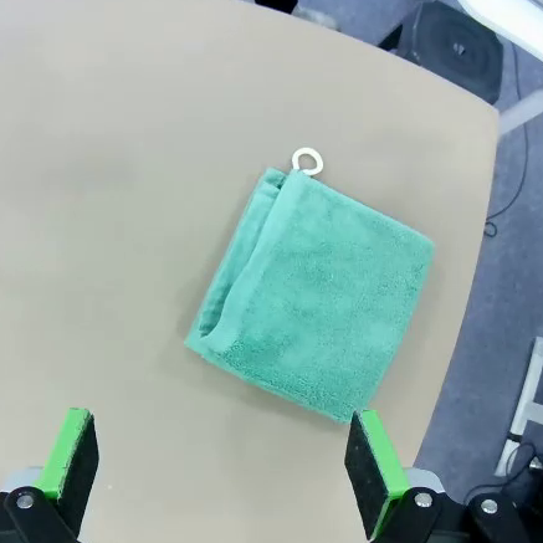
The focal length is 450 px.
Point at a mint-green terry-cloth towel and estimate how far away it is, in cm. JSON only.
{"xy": [305, 314], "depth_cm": 37.5}
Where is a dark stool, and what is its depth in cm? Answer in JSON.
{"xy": [438, 37], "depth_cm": 90.0}
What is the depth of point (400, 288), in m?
0.38
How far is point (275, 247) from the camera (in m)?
0.38
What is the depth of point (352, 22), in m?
1.33
